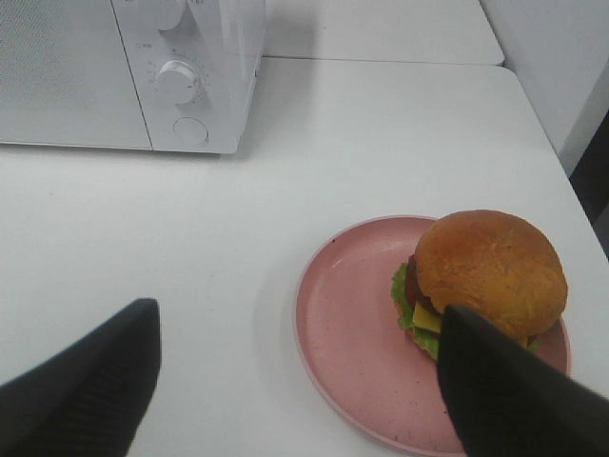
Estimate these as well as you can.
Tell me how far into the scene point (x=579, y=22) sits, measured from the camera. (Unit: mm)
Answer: 512 millimetres.
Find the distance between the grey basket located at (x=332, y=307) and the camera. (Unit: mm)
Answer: Not found.
